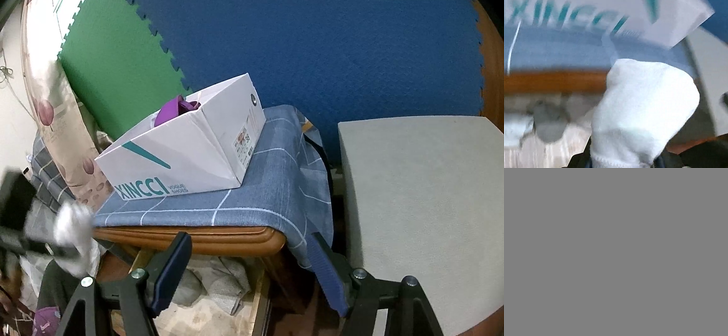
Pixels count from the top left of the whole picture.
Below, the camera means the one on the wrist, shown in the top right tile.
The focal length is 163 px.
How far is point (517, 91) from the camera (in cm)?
14.9
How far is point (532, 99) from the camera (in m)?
0.34
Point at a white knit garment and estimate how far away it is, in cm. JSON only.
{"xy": [640, 109], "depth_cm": 8.6}
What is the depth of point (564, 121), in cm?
36.2
